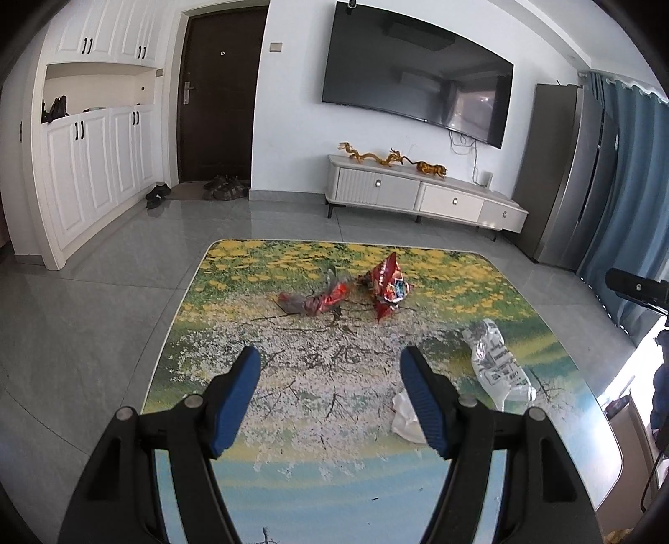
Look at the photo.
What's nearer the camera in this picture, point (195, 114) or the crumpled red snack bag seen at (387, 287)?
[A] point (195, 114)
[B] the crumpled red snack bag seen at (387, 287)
[B]
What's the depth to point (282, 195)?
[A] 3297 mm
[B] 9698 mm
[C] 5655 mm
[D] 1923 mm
[D]
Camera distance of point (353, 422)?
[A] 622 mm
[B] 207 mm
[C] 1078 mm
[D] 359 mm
[B]
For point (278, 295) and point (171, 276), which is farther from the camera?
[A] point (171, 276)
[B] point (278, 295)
[A]
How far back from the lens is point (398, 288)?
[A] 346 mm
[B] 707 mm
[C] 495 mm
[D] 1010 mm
[A]
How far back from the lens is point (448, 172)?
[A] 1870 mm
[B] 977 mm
[A]
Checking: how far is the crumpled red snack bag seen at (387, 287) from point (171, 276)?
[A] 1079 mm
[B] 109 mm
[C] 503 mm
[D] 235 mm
[A]
